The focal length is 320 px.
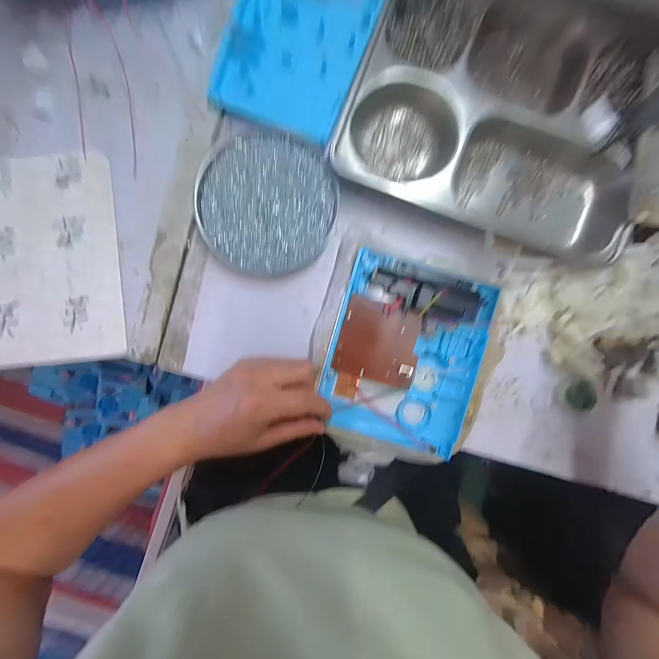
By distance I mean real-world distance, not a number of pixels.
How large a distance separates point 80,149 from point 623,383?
1.978 feet

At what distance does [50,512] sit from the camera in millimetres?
270

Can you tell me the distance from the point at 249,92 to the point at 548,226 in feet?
1.074

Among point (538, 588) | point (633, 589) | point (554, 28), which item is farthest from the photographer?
point (538, 588)

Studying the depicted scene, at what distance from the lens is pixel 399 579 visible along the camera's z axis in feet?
0.696

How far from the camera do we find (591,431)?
0.338 meters

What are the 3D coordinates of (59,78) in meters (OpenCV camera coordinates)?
(-0.272, -0.254, 0.326)

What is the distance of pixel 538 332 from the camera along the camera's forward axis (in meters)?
0.333

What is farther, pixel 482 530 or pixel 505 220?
pixel 482 530

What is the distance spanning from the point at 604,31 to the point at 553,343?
0.288 meters

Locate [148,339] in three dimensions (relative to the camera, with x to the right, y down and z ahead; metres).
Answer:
(-0.186, 0.011, 0.332)

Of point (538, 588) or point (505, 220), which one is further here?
point (538, 588)

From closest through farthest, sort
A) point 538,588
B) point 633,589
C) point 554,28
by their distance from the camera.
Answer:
point 633,589, point 554,28, point 538,588

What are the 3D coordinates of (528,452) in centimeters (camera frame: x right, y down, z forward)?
(20.7, 12.8, 33.7)

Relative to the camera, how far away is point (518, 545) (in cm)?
86.7

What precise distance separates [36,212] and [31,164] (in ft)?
0.157

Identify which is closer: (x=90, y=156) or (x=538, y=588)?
(x=90, y=156)

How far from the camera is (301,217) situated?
32.2 cm

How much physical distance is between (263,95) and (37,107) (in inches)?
9.17

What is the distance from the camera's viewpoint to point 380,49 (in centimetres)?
29.7

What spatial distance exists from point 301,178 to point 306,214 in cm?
3.4

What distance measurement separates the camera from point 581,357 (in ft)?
1.052

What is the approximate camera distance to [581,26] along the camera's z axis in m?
0.305
